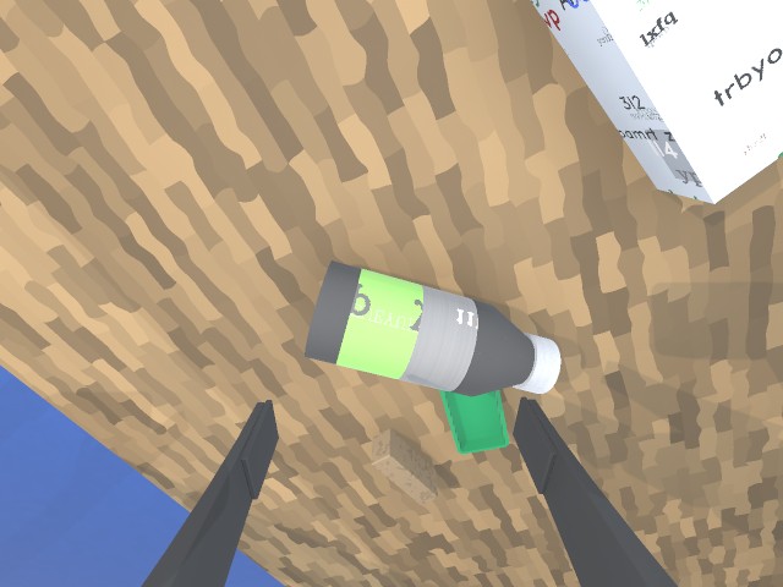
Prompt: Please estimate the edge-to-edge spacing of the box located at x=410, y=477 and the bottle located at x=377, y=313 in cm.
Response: 7cm

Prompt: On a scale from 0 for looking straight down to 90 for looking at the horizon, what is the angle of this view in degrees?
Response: 27 degrees

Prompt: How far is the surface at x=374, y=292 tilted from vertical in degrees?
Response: 26 degrees

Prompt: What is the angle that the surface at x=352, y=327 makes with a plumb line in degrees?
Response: 68 degrees

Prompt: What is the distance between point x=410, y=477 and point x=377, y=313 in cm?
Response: 15cm

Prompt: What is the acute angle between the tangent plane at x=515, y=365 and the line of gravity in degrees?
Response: 56 degrees

